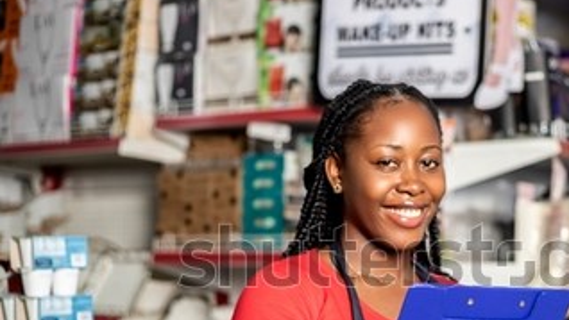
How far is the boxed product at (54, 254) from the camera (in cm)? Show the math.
Edge pixels: (10, 252), (88, 252)
True size ≈ 18.5 cm
Apparent size = 88 - 10 = 78 px
Focal length ≈ 1050 px
Distance from the camera = focal length × true size / apparent size = 1050 × 18.5 / 78 = 249.0 cm
